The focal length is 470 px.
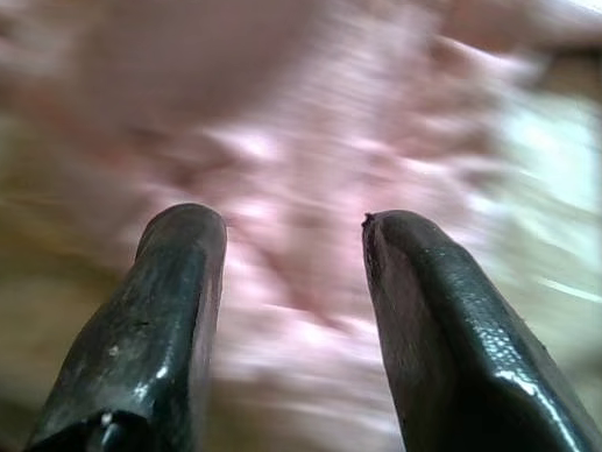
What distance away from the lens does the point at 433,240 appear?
7.9 cm

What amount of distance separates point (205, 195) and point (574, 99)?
0.789 feet

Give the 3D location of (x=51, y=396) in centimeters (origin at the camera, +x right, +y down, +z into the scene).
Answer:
(-3.0, 2.0, 5.5)

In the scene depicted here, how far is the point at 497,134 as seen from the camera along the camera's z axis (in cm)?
26.2

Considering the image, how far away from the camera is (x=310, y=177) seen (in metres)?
0.23

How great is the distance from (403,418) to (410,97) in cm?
20.6

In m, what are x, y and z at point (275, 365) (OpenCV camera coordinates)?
(-0.011, 0.055, 0.186)

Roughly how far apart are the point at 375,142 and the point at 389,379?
173mm

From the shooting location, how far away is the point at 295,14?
204 mm

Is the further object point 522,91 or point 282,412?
point 522,91

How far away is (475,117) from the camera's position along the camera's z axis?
250mm

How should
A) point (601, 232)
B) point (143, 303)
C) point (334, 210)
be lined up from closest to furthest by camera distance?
point (143, 303) < point (334, 210) < point (601, 232)

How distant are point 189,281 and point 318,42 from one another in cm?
19.1

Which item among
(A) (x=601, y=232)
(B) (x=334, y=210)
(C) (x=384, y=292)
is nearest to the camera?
(C) (x=384, y=292)

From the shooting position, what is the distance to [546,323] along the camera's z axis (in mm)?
224

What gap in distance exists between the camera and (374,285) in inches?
3.89

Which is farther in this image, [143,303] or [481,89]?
[481,89]

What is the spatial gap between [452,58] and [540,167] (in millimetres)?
82

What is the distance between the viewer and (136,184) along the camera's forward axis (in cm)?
18.9

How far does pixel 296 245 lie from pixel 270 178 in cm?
3.5

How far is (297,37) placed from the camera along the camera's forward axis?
0.21 metres

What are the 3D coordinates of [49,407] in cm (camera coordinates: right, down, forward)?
(-3.0, 2.1, 5.4)
